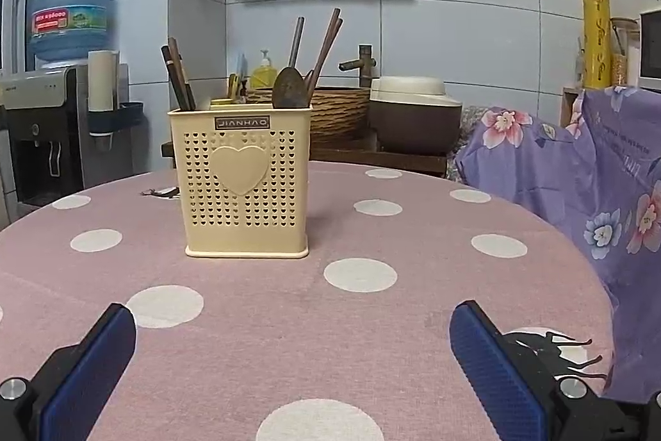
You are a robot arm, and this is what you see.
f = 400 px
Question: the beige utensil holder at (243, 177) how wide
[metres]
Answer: about 0.130 m

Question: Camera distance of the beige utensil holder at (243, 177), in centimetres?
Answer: about 38.7 cm

